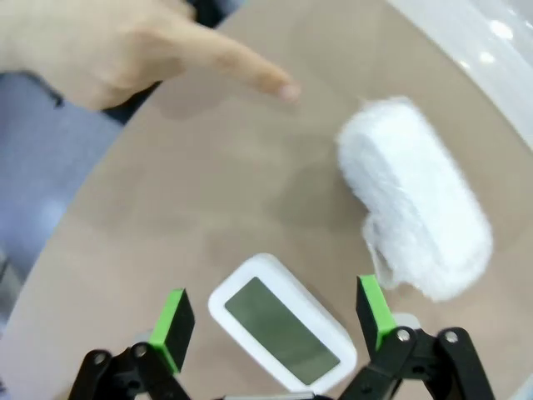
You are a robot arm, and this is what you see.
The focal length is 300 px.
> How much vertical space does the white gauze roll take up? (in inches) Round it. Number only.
3
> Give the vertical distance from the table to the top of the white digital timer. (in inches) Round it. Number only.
2
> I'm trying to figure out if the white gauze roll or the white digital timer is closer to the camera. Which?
white gauze roll
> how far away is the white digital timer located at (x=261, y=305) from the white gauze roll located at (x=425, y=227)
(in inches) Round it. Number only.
6
